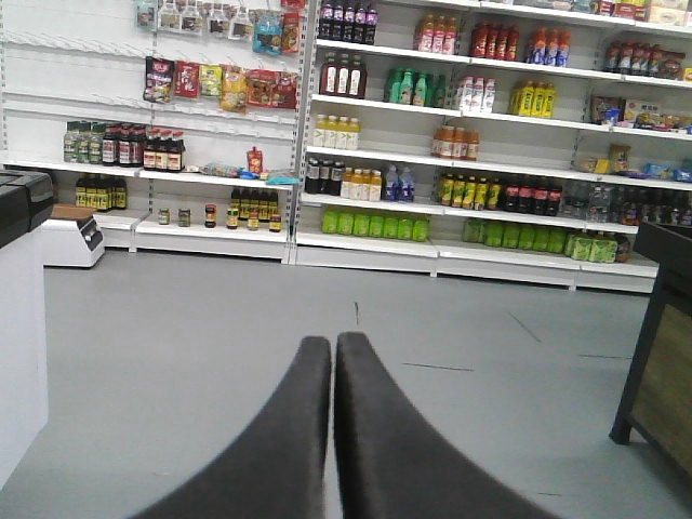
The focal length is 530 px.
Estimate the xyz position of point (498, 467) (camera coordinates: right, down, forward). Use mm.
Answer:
(483, 678, 1584)

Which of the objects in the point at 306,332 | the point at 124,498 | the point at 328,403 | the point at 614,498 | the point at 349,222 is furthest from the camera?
the point at 349,222

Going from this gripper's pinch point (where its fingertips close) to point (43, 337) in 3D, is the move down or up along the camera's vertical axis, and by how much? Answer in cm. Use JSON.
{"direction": "down", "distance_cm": 16.1}

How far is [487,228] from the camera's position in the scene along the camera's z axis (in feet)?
11.39

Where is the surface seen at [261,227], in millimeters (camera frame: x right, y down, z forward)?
(-454, -58, 3317)

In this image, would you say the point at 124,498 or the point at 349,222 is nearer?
the point at 124,498

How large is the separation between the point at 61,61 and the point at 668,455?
11.253 ft

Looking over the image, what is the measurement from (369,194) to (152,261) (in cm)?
129.5

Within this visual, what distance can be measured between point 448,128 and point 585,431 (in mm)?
1964

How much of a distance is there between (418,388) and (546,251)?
6.328 feet

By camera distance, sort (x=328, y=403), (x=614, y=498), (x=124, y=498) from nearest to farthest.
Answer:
1. (x=328, y=403)
2. (x=124, y=498)
3. (x=614, y=498)

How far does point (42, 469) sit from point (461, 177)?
2666mm

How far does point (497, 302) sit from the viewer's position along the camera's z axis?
2.96 m

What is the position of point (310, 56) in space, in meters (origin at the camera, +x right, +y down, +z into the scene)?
(-0.141, -1.089, 3.236)

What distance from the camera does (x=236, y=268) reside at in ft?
9.83

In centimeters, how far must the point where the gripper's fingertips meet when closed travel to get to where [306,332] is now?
222.9

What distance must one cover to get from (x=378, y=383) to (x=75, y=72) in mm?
3567

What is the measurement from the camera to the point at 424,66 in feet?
10.70

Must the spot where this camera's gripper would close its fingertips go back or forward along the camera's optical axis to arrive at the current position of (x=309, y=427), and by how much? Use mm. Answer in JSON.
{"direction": "back", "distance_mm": 41}

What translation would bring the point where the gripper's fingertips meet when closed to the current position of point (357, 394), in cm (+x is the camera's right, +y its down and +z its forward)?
(0.4, -0.4, -3.0)

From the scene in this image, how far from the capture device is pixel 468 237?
354.4 cm

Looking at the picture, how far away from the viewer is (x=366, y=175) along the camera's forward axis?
10.428 ft

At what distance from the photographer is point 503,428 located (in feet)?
5.86

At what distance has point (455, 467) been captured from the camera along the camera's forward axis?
7.0 centimetres

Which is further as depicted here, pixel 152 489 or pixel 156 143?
pixel 156 143

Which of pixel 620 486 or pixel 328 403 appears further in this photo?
pixel 620 486

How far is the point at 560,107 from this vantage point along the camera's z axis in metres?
3.40
